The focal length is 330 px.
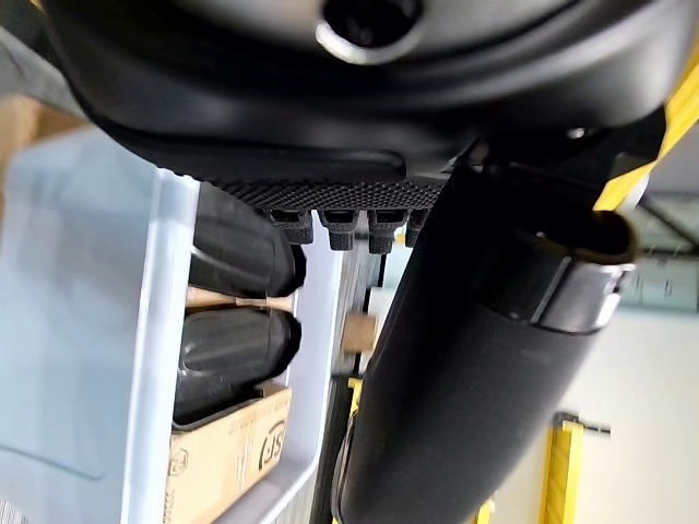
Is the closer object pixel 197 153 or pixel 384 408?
pixel 197 153

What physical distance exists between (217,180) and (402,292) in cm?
4.8

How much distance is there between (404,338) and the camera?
0.074 m

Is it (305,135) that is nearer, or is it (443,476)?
(305,135)

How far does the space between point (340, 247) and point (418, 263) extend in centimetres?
8.8

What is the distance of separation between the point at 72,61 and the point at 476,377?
3.27 inches

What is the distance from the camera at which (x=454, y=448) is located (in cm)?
7.3

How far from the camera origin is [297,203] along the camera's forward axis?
94 millimetres

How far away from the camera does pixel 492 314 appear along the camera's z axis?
0.061 m

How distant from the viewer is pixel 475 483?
7.5 centimetres

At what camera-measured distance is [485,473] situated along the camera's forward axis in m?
0.073

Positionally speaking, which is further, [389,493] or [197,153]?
[389,493]

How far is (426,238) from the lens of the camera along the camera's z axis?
0.069 meters

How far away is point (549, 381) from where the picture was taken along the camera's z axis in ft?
0.206

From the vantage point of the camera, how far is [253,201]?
0.318ft

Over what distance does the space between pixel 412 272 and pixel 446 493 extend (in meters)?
0.052

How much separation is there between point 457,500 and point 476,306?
0.049 meters

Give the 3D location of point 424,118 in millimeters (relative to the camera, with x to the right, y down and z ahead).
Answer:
(9, -24, 52)

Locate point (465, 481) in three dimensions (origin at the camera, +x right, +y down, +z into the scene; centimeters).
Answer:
(2.3, 4.7, 7.5)

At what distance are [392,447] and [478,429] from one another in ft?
0.067

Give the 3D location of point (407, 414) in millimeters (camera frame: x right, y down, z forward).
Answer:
(10, 31, 73)
